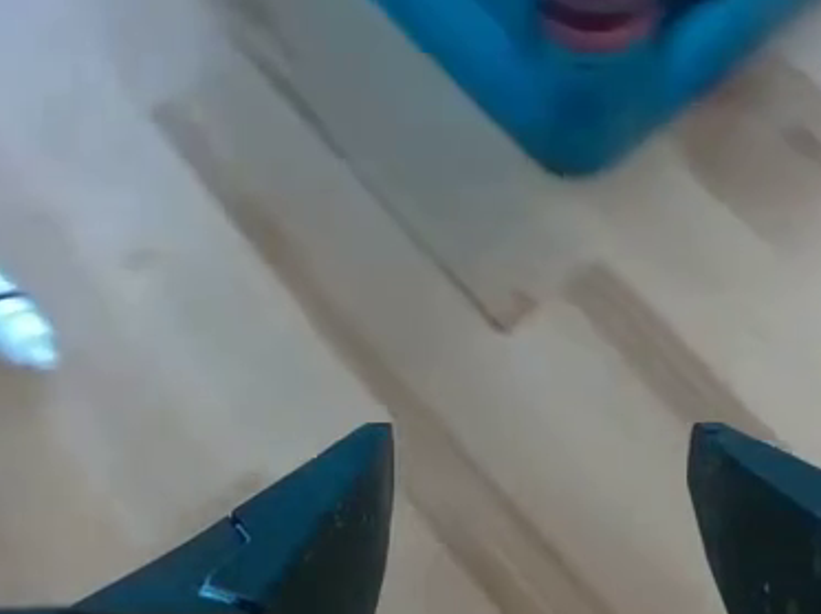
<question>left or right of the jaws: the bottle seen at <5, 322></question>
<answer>Left</answer>
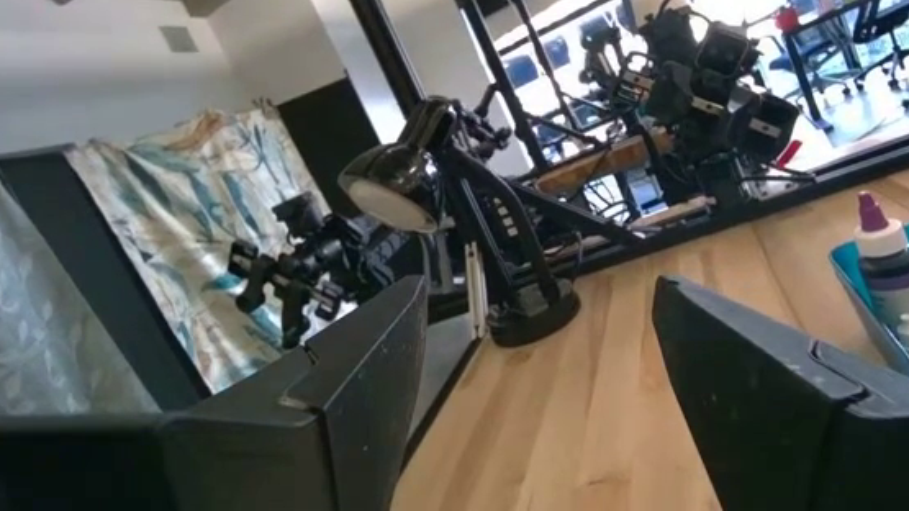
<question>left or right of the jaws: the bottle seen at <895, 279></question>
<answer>Right</answer>
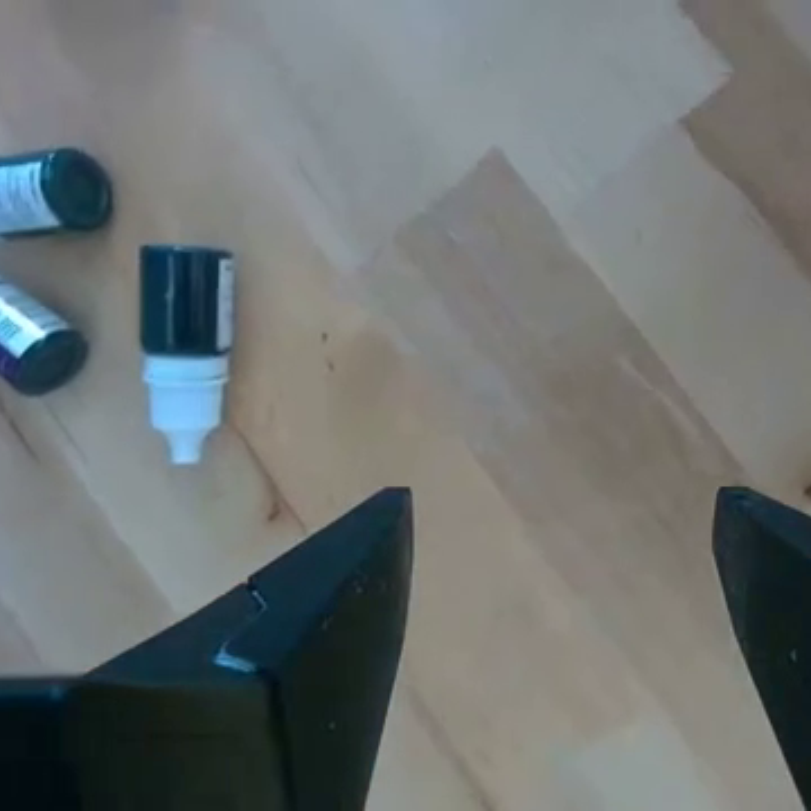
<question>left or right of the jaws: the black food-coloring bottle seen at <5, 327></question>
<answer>Left</answer>
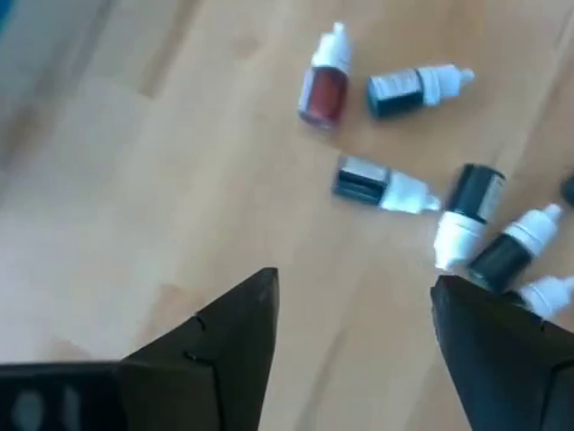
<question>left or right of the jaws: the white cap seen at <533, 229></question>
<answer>Right</answer>
